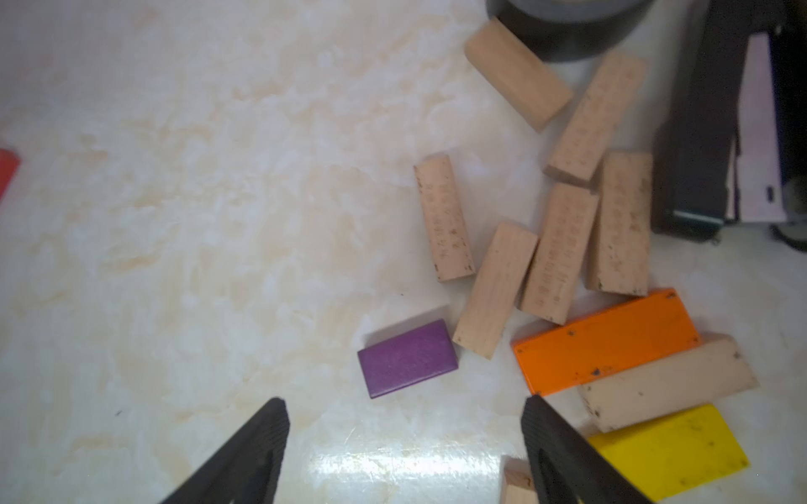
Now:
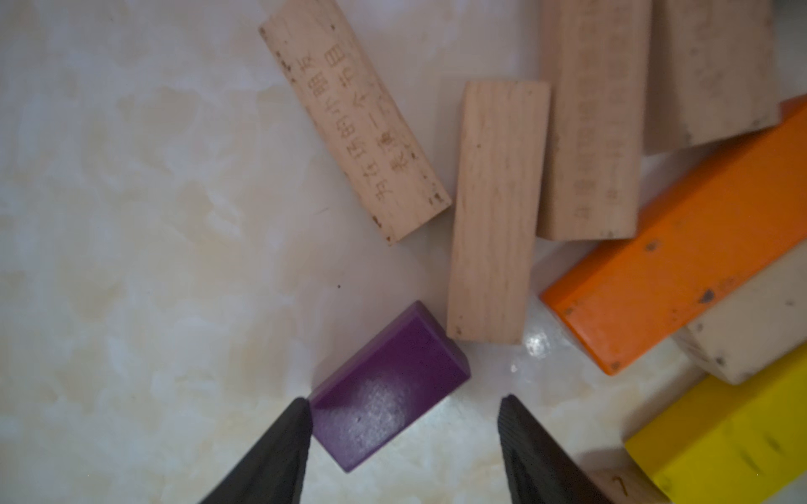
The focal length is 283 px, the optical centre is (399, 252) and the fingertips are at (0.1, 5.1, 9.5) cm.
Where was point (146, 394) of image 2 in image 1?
[272, 312]
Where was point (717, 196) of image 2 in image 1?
[609, 320]
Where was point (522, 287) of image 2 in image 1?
[499, 329]
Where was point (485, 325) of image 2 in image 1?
[474, 341]
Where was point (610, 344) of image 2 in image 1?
[538, 379]
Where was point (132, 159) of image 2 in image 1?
[325, 192]
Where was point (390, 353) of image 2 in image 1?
[417, 339]
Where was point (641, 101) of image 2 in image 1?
[580, 259]
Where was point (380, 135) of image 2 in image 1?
[451, 229]
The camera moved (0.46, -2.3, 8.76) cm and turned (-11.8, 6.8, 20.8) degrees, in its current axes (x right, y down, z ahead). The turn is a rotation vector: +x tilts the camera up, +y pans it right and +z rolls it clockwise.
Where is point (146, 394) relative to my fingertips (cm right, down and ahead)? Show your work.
Same point in image 1: (272, 312)
Lens distortion: small
With the camera's turn undone = (272, 312) rotated by (11.8, -6.8, -20.8) degrees = (256, 303)
Parallax in x = 256 − 146 = 110 px
Pixels from centre = 256 − 399 = -143 px
Depth = (focal length × move right − pixels from centre × move ahead) ÷ parallax = (283 × 0.46 − (-143) × 8.76) ÷ 110 = (130.18 − (-1252.68)) ÷ 110 = 1382.86 ÷ 110 = 12.6 cm
Right of the camera ≈ -11.4 cm
Down from the camera ≈ 5.9 cm
Offset = (right, down, depth) − fingertips = (-11.4, 5.9, 12.6) − (0.1, 5.1, 9.5) = (-11.5, 0.8, 3.1) cm
Between the fingers? no
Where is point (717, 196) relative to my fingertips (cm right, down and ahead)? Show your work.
Same point in image 1: (609, 320)
Lens distortion: small
With the camera's turn undone = (609, 320) rotated by (11.8, -6.8, -20.8) degrees = (561, 192)
Parallax in x = 561 − 717 = -156 px
Pixels from centre = 561 − 399 = 162 px
Depth = (focal length × move right − pixels from centre × move ahead) ÷ parallax = (283 × 0.46 − 162 × 8.76) ÷ (-156) = (130.18 − 1419.12) ÷ (-156) = -1288.94 ÷ (-156) = 8.3 cm
Right of the camera = (x − centre x) × depth ÷ focal length = (717 − 399) × 8.3 ÷ 283 = 9.3 cm
Down from the camera = (y − centre y) × depth ÷ focal length = (196 − 252) × 8.3 ÷ 283 = -1.6 cm
Offset = (right, down, depth) − fingertips = (9.3, -1.6, 8.3) − (0.1, 5.1, 9.5) = (9.2, -6.7, -1.2) cm
Between the fingers? no
